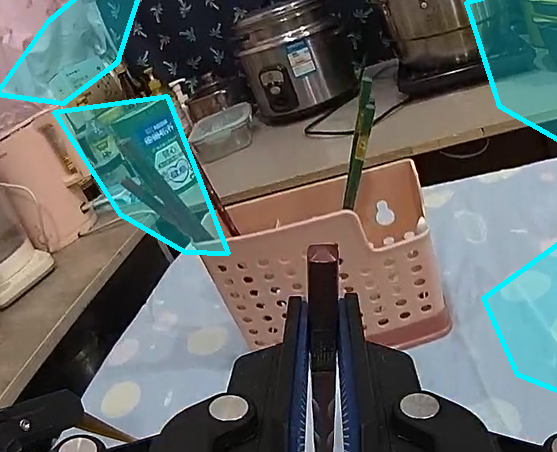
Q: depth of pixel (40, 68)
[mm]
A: It's roughly 1171 millimeters from the lens.
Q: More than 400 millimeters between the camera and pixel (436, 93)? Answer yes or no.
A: Yes
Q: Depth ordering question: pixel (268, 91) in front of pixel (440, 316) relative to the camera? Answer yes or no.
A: No
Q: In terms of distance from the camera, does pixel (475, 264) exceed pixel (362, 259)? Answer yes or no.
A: Yes
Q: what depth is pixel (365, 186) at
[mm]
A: The depth is 405 millimeters.
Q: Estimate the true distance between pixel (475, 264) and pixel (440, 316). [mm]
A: Approximately 91 millimeters.
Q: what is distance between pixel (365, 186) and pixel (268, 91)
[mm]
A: Straight line: 702 millimeters.
